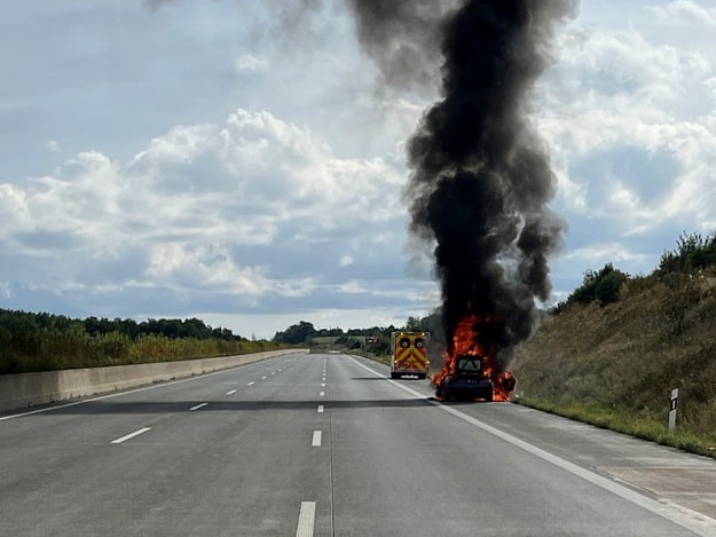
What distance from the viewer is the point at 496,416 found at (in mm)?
24926

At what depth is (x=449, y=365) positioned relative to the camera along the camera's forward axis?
109 feet

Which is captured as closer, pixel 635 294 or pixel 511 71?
pixel 511 71

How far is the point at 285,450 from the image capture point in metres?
16.0

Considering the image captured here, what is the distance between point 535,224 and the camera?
37280 millimetres

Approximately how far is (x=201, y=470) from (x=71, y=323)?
212ft

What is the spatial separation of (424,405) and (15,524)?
2053 centimetres

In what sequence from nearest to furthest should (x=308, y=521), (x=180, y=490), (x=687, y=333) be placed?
(x=308, y=521)
(x=180, y=490)
(x=687, y=333)

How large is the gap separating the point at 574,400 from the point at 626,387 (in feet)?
8.09

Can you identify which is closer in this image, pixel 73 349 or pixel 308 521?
pixel 308 521

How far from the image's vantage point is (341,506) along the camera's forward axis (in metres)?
10.3

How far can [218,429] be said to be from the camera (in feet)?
64.9

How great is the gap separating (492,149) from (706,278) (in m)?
11.6

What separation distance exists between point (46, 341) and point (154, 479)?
2629 cm

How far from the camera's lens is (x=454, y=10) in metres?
35.8

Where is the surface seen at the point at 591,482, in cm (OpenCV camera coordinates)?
(276, 253, 1225)

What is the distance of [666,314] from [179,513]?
32414 millimetres

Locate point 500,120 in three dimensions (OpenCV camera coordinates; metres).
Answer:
(4.86, -5.05, 35.87)

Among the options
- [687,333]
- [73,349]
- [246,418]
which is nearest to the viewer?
[246,418]

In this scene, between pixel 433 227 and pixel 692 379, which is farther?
pixel 433 227

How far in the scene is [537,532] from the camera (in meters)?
8.82

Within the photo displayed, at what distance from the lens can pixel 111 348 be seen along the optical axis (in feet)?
163

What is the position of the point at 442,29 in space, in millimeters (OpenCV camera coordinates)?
(2891, -8140, 35889)
